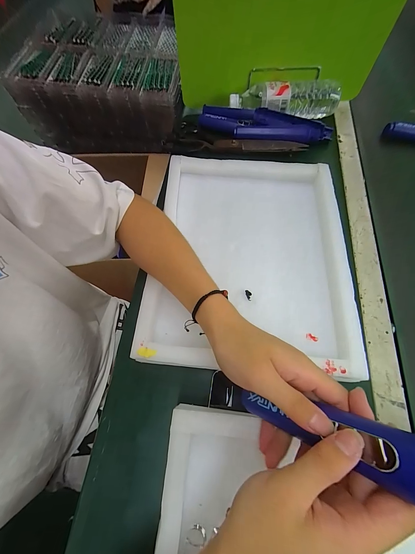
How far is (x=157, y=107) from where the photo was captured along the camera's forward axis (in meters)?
0.748

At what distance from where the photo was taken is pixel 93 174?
29.6cm

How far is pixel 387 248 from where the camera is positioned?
2.120 feet

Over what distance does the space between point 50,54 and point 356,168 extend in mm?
1138

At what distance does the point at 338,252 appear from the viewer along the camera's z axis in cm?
35.4

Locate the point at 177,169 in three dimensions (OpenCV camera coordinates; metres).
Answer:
(-0.055, -0.200, 0.430)

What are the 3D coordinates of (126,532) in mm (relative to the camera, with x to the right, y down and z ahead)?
(-90, 283, 258)

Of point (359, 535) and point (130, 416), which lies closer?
point (359, 535)

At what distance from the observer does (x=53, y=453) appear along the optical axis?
35.2 centimetres

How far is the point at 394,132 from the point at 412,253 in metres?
0.303

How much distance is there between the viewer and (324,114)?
0.527 meters

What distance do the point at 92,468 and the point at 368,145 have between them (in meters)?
0.789

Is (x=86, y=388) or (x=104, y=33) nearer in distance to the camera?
(x=86, y=388)

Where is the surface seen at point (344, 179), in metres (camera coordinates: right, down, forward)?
(0.272, -0.193, 0.461)

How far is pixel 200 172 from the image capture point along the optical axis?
1.420 ft

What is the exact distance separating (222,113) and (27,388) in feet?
1.958

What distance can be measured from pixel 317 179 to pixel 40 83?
94.5cm

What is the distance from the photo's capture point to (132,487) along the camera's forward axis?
0.901ft

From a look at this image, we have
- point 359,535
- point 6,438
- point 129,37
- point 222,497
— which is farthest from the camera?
point 129,37

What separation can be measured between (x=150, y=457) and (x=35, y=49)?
1.339 meters

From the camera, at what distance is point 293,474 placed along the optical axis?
0.532 feet

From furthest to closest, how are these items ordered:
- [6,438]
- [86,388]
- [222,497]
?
[86,388] → [6,438] → [222,497]

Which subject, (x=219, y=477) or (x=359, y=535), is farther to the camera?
(x=219, y=477)
